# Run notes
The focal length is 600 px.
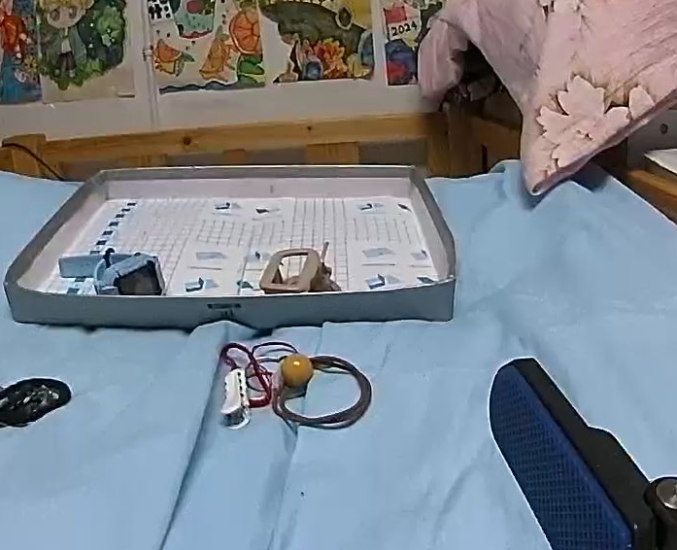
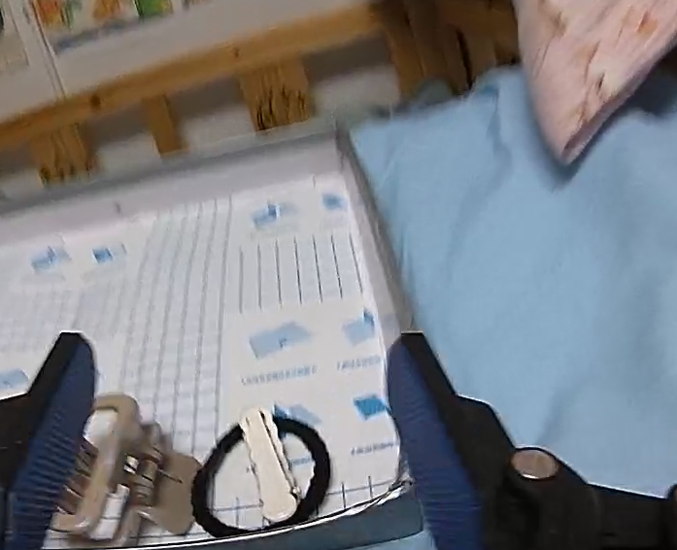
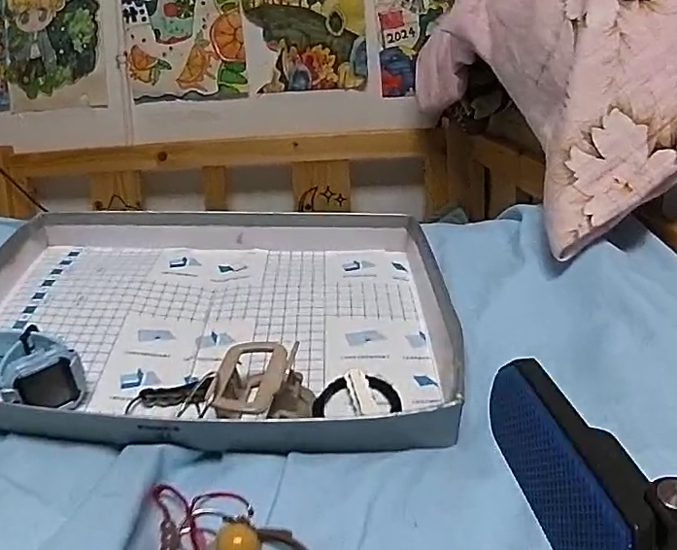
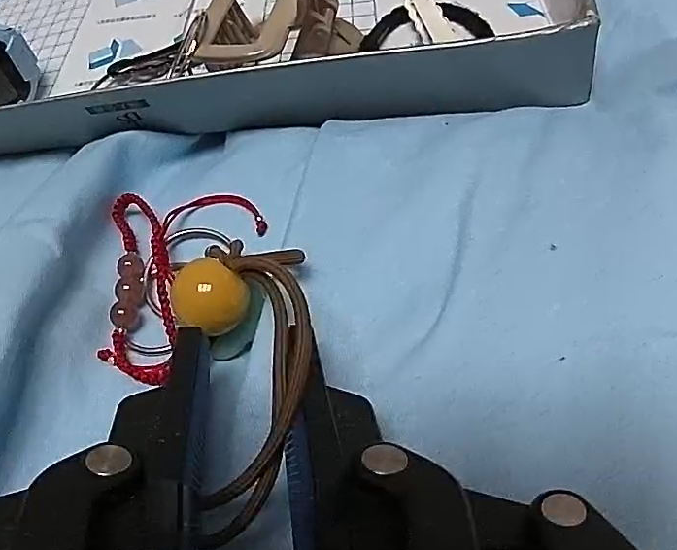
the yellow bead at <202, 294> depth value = 12 cm
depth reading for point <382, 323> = 12 cm
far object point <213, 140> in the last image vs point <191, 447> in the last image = point <213, 140> in the last image
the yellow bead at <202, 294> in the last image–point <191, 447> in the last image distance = 4 cm
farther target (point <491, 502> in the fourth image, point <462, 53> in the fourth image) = point <462, 53> in the fourth image
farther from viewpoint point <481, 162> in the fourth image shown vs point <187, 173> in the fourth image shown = point <187, 173> in the fourth image shown
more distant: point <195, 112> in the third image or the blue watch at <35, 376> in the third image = point <195, 112> in the third image
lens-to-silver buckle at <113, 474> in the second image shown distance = 19 cm
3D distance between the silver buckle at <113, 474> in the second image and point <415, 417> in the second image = 13 cm
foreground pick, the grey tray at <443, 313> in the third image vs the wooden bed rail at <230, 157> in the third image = the grey tray
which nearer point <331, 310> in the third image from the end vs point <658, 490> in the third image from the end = point <658, 490> in the third image from the end
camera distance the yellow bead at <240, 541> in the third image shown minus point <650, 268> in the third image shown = -16 cm
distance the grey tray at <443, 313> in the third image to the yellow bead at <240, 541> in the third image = 22 cm
